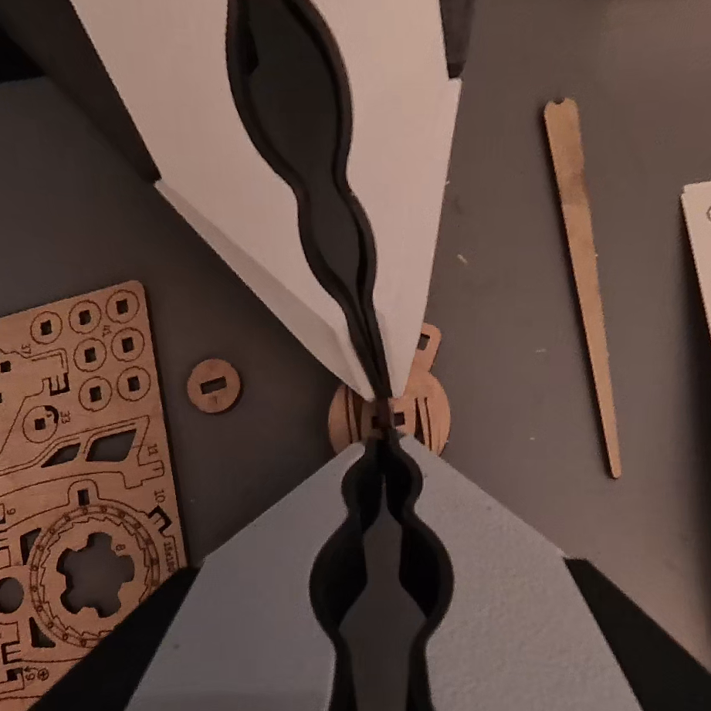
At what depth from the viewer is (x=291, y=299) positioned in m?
0.139

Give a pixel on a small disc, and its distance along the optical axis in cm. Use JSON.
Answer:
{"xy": [213, 384], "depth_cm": 18.3}

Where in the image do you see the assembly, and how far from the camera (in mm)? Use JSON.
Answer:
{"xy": [429, 417], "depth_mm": 166}

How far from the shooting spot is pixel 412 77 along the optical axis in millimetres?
127

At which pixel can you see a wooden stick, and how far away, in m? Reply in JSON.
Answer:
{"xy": [586, 281], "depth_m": 0.170}

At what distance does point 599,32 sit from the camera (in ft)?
0.646

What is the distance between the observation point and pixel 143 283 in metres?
0.199

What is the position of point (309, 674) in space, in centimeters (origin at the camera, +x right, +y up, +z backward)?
(-0.6, -4.0, -7.1)

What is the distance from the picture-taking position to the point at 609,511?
0.150 meters

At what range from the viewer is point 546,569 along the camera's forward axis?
0.089 m

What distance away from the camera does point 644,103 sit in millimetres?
187

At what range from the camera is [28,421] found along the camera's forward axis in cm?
18.9
